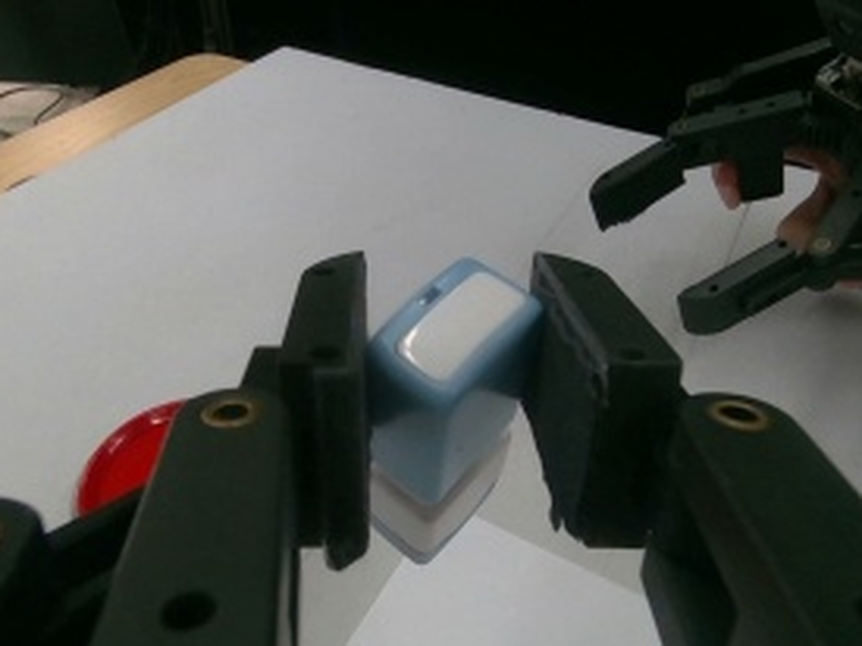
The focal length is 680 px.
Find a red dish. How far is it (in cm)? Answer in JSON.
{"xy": [126, 459], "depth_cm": 24.7}
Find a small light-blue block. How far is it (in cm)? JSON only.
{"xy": [446, 412], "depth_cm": 9.9}
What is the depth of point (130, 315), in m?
0.323
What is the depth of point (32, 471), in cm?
25.7
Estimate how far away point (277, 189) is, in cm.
41.0
